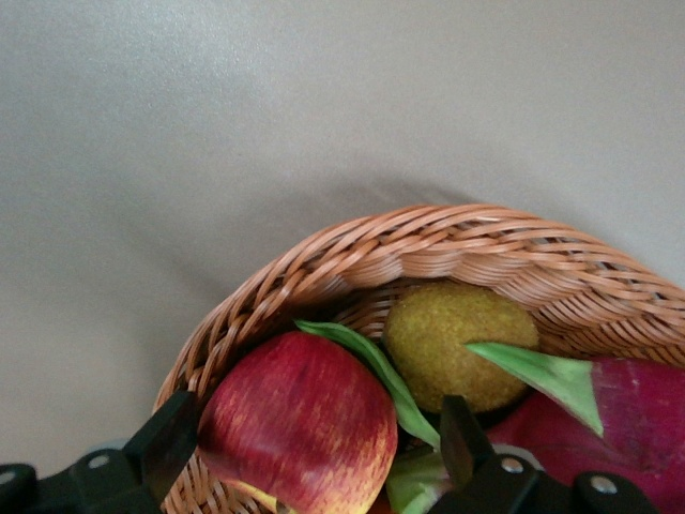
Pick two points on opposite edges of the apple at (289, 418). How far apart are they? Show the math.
Actual size: about 6.6 cm
Edges: (222, 381), (388, 472)
Size in pixels = sqrt((388 - 222)^2 + (472 - 381)^2) = 189 px
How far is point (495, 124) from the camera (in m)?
0.21
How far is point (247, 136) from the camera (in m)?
0.21
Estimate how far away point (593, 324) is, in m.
0.18
